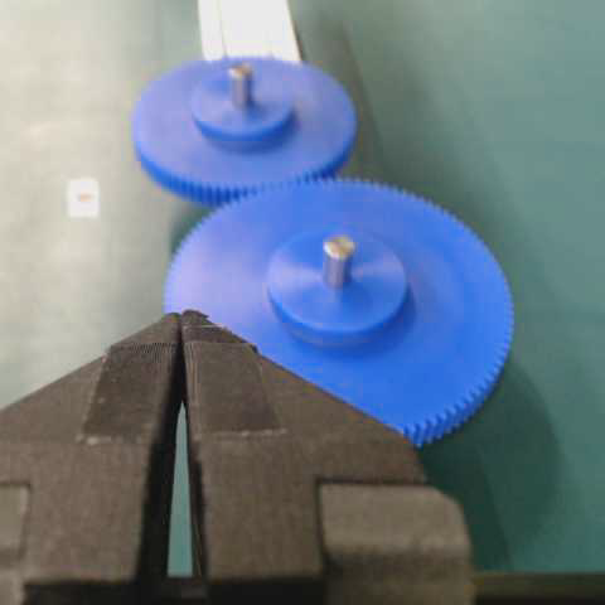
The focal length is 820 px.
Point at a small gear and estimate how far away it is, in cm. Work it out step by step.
Pixel: (224, 129)
Edges: (137, 151), (347, 96)
Apparent size = √((347 − 137)² + (151 − 96)²) = 217 px
True size ≈ 12.2 cm
Depth = focal length × true size / apparent size = 820 × 12.2 / 217 = 46.1 cm
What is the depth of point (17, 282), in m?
0.454
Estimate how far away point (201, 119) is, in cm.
43.5
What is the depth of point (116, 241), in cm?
47.0
